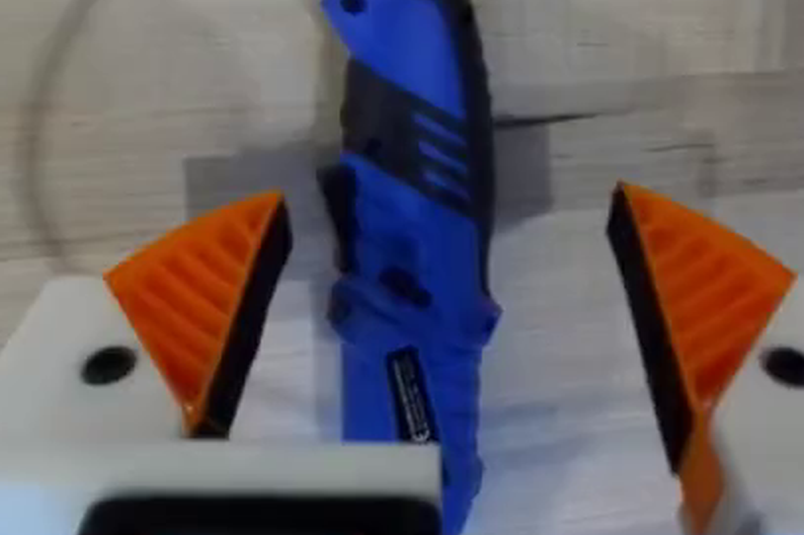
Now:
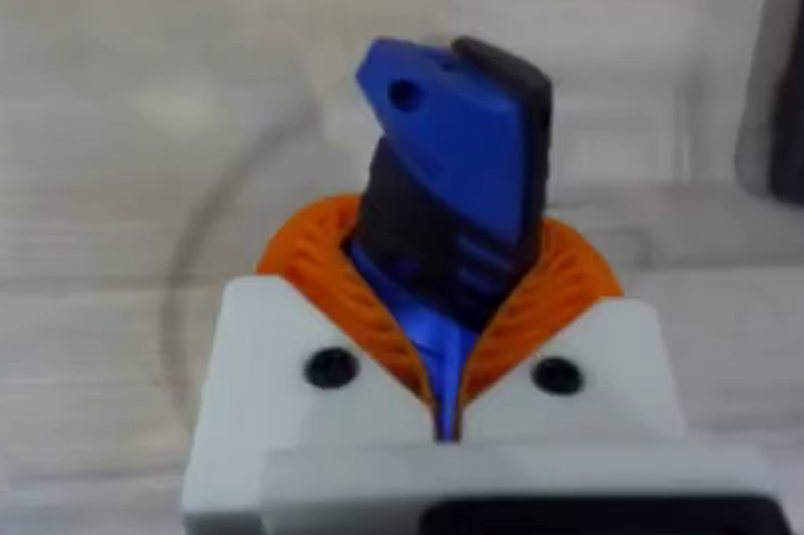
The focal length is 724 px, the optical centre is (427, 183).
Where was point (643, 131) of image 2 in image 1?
[721, 3]
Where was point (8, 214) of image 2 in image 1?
out of view
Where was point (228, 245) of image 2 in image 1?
[126, 199]
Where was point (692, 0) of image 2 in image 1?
out of view
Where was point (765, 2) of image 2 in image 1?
out of view
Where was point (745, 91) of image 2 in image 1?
out of view
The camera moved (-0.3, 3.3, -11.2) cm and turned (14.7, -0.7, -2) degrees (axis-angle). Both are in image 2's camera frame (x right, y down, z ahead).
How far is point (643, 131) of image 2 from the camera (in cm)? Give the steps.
Match in image 1: (721, 3)
Lens distortion: small
With the camera's turn undone = (721, 3) rotated by (-14.7, 0.7, 2) degrees = (726, 202)
Disparity in x = 726 - 643 = 83 px
Pixels from centre = 726 - 427 = 299 px
Depth = (focal length * move right - pixels from centre * move ahead) / disparity = (724 * (-0.3) - 299 * (-11.2)) / 83 = (-217.2 - (-3348.8)) / 83 = 3131.6 / 83 = 37.7 cm
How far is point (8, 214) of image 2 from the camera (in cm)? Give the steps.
Match in image 1: out of view, so can't triangulate
Depth ≈ 33.1 cm
